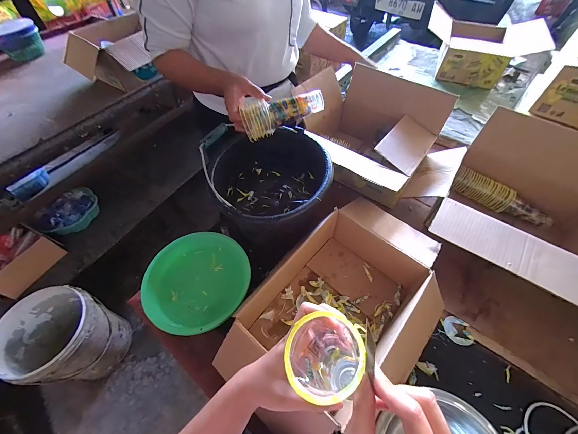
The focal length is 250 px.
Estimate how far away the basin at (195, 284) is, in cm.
57.9
